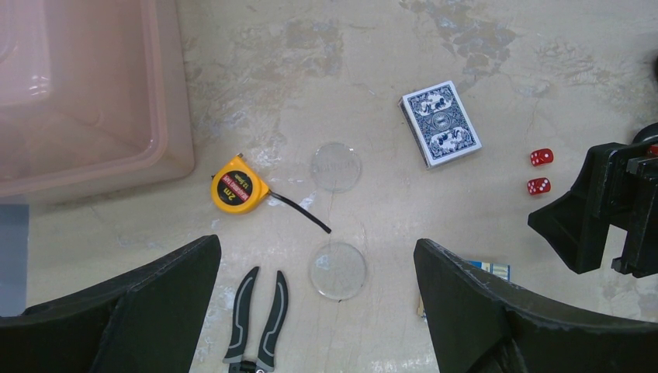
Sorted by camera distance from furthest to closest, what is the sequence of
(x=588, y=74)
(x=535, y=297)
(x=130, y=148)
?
(x=588, y=74), (x=130, y=148), (x=535, y=297)

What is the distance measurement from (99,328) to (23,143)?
9.30 inches

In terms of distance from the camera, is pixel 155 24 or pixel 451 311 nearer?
pixel 451 311

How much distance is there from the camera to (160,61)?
30.6 cm

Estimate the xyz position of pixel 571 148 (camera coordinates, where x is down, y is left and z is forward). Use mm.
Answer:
(-48, -293, 408)

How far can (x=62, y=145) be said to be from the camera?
9.51 inches

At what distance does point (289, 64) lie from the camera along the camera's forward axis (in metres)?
0.425

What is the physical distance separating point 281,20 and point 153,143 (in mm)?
249

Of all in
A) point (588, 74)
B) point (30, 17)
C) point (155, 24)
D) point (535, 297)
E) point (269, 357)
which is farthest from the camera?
point (588, 74)

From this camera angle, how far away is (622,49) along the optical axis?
0.430 meters

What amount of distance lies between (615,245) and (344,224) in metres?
0.319

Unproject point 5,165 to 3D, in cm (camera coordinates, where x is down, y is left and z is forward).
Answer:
(-1.7, 24.9, 25.2)

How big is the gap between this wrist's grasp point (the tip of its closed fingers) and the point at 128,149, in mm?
210

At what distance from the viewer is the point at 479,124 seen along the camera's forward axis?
1.352ft

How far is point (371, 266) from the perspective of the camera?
0.383 metres

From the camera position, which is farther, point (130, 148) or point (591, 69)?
point (591, 69)

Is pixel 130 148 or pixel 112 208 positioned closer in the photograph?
pixel 130 148

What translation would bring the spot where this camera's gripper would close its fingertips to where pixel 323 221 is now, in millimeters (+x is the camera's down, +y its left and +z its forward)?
(14, 3, 243)

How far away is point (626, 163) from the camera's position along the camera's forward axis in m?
0.222

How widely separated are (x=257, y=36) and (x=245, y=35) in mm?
15

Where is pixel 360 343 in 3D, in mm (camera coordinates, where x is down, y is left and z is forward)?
(172, -30, 370)

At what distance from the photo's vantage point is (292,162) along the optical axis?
40.3cm

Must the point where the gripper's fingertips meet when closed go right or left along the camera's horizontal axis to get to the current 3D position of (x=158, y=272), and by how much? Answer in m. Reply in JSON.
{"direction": "left", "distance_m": 0.044}

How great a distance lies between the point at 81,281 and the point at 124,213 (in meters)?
0.089

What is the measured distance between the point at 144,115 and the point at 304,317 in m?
0.259

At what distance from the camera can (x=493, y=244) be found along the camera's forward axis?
1.273ft

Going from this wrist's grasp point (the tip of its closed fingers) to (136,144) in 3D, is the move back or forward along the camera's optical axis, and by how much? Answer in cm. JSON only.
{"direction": "forward", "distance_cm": 12.5}
